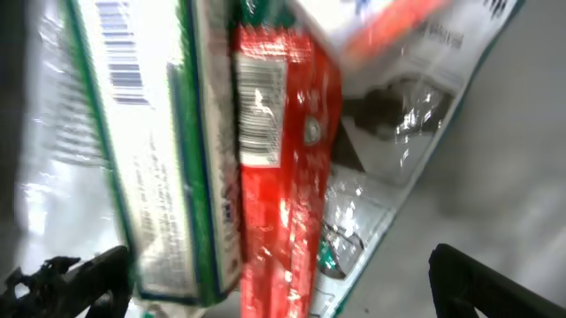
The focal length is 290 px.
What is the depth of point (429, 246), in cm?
11.7
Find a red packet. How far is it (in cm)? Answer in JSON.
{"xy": [289, 89], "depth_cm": 7.8}
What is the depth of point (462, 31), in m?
0.082
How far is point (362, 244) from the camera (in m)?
0.111
